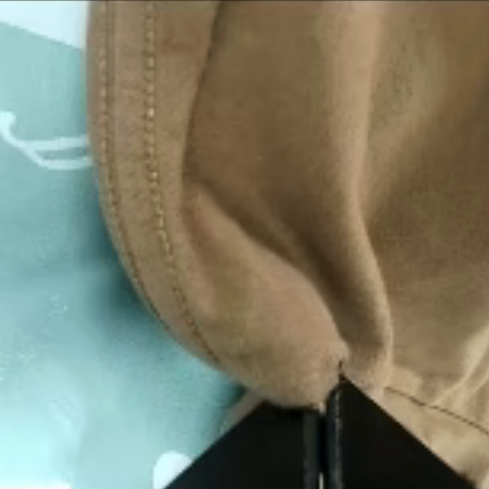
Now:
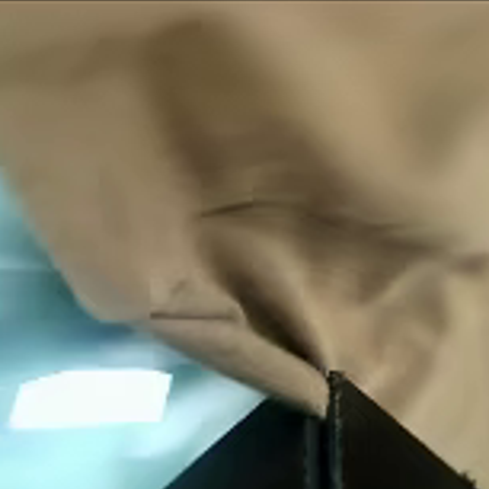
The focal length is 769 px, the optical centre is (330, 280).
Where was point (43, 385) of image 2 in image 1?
out of view
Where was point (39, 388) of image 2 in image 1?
out of view
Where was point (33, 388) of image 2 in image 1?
out of view
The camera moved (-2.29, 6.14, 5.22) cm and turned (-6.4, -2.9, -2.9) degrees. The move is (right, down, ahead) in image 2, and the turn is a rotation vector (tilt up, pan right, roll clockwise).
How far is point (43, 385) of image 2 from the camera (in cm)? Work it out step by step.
In image 1: out of view, so can't triangulate
Depth by eye ≈ 14.7 cm
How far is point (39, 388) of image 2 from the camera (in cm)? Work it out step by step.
In image 1: out of view, so can't triangulate
Depth by eye ≈ 14.7 cm
